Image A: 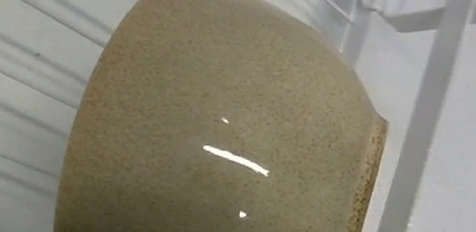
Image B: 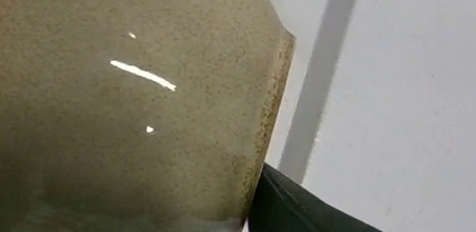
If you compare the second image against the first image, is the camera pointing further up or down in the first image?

up

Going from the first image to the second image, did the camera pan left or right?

right

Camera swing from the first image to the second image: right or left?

right

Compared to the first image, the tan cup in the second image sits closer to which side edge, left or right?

left

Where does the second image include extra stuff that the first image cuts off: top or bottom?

bottom

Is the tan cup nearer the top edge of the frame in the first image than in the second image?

no

